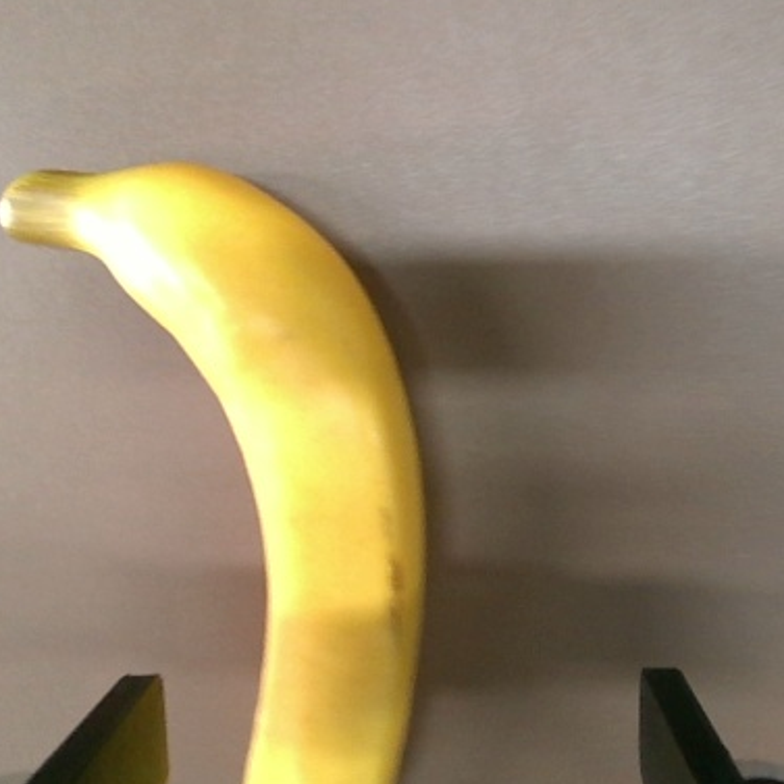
range to the long curved yellow banana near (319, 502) from gripper tips: 4.3 cm.
